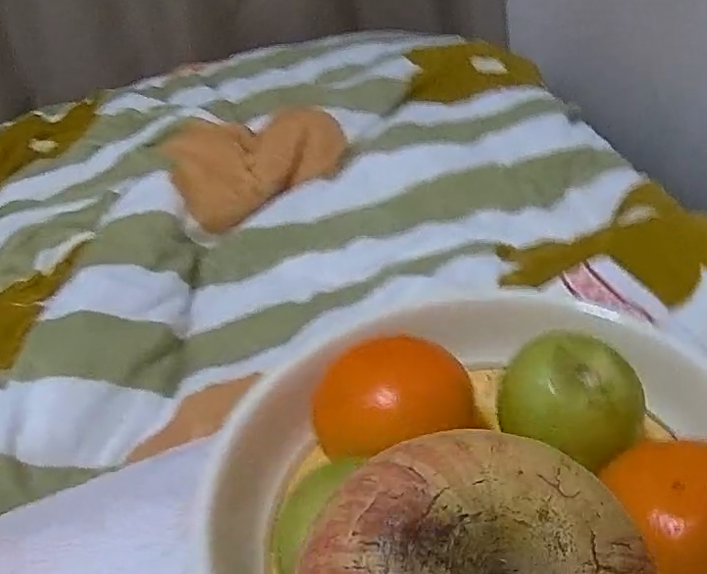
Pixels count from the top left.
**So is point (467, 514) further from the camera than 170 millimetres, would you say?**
No

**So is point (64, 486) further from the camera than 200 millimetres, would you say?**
Yes

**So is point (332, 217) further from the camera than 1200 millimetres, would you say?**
No

